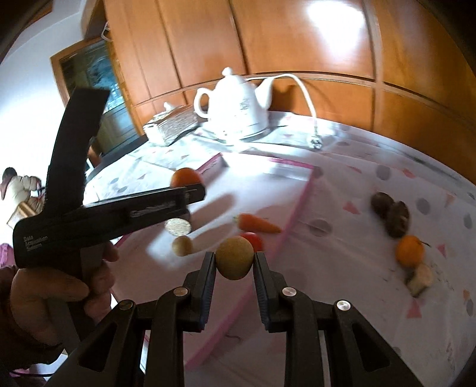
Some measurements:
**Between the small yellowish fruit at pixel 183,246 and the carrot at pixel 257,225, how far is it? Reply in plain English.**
Approximately 9.0 centimeters.

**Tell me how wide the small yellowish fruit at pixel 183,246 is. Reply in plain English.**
That'd be about 2.7 centimeters.

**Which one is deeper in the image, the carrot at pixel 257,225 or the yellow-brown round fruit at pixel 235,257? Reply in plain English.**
The carrot sits farther back.

